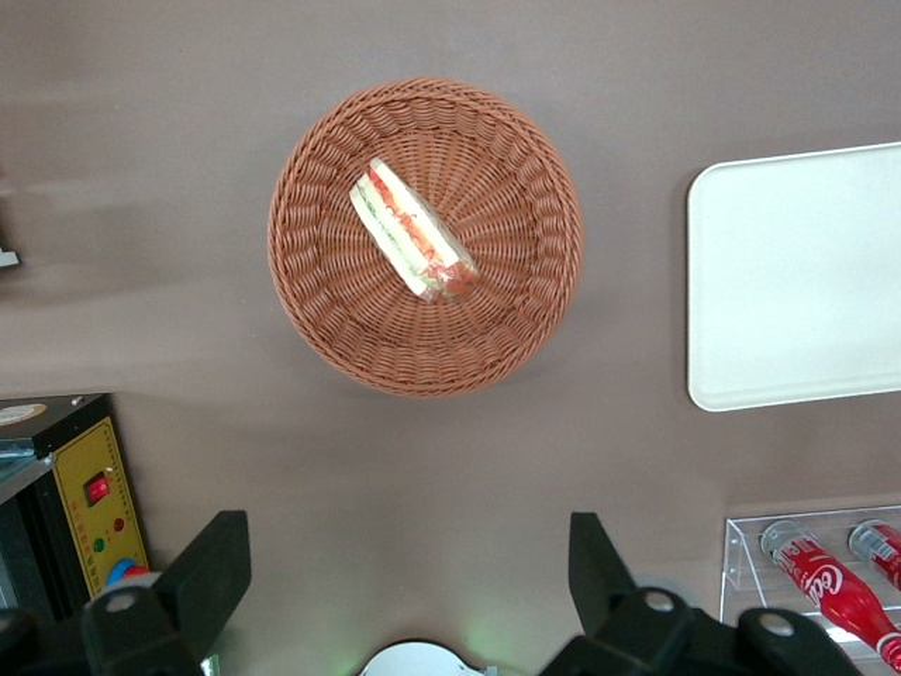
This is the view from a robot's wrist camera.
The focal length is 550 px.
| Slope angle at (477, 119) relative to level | 68 deg |
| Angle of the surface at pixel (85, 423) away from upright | 2 deg |
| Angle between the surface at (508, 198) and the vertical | 86 deg |
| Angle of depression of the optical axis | 75 deg |
